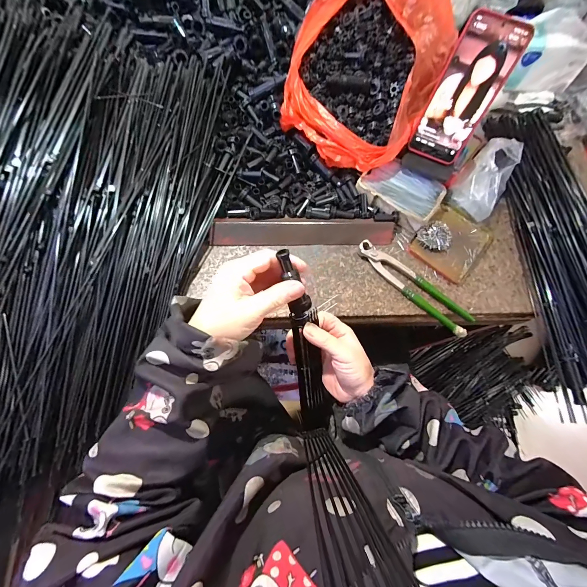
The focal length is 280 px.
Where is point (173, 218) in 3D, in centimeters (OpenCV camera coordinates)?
(-17.0, -10.7, 40.1)

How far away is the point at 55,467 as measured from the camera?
0.314m

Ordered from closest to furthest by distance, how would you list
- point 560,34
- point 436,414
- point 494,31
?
point 436,414 < point 494,31 < point 560,34

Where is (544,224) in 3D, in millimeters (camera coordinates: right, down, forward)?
(405, -110, 455)

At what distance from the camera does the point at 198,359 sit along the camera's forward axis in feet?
0.816

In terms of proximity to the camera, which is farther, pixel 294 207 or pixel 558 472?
pixel 294 207

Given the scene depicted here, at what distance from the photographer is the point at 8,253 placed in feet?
1.065

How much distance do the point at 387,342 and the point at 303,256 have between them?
47.3 centimetres

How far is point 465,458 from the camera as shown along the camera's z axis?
29.3 centimetres

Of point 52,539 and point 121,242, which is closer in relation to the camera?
point 52,539

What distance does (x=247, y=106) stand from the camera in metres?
0.461

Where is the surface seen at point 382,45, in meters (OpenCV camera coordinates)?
(0.133, -0.371, 0.422)

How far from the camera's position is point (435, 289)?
0.429 m

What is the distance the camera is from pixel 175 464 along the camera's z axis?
25.0 centimetres

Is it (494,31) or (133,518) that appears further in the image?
(494,31)

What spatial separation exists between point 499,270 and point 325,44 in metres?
0.448

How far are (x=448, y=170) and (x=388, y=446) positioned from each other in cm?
42.1

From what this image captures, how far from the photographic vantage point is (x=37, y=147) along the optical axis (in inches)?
13.50

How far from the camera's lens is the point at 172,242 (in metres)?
0.398

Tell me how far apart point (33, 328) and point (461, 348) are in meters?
1.146

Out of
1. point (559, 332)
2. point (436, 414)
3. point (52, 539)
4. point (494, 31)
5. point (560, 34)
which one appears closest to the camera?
point (52, 539)

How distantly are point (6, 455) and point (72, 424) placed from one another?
5.8 cm

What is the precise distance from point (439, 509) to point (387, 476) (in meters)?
0.045
